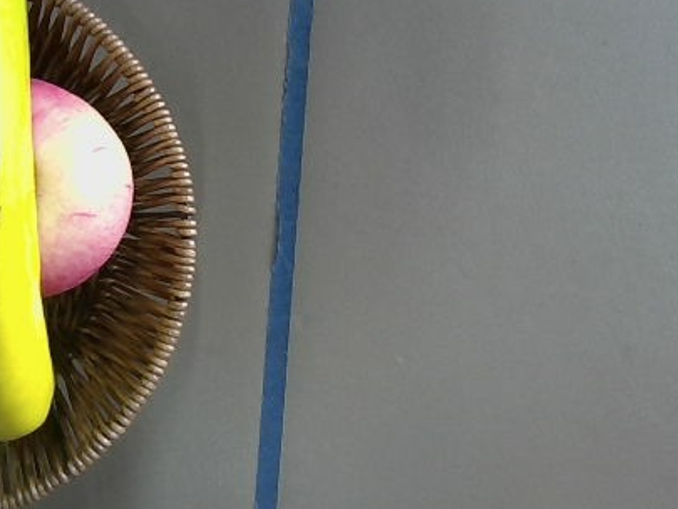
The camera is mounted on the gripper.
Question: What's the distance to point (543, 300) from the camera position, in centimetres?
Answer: 35.9

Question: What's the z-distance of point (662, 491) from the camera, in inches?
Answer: 14.7

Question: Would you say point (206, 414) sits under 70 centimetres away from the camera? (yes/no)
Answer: yes

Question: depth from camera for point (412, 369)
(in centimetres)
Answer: 35.6

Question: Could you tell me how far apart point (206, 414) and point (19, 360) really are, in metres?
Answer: 0.122

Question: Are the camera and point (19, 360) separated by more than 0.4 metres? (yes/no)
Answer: no

